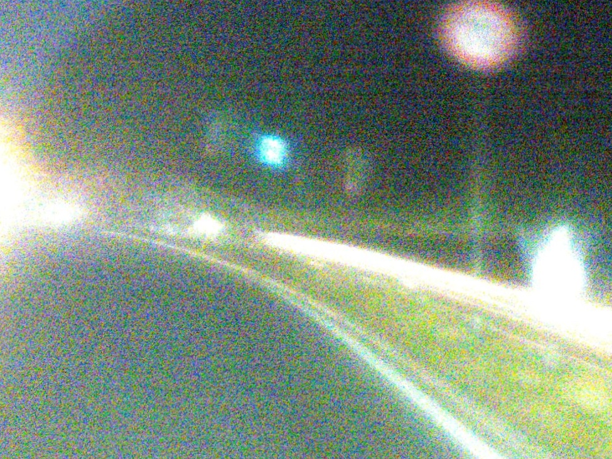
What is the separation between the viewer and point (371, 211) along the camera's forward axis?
19347mm

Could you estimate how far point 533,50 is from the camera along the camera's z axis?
19.2 m

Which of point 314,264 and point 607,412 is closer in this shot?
point 607,412

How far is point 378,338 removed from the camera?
2340cm

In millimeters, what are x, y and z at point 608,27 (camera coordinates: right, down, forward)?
(2670, -1763, 19108)

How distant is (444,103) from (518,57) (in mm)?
768

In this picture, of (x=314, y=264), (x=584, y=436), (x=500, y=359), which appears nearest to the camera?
(x=584, y=436)

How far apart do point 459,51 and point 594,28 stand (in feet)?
3.91

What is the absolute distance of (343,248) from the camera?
1940 cm

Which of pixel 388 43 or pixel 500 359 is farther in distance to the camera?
pixel 388 43

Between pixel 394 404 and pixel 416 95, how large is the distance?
3.93m

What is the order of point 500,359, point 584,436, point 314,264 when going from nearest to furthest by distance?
point 584,436 < point 500,359 < point 314,264

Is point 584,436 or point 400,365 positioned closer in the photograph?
point 584,436

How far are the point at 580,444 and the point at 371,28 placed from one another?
7699 mm

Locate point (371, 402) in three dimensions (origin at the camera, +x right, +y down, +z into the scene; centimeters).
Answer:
(59, 153, 1925)

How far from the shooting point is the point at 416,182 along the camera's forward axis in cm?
1929

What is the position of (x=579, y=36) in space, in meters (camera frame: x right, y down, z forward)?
(2.40, -1.69, 19.02)

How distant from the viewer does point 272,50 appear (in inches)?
758

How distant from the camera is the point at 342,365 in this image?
63.5ft

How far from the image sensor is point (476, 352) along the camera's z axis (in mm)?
18954

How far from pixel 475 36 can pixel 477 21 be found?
0.46ft

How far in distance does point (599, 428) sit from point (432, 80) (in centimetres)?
767

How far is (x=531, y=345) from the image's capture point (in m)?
15.6
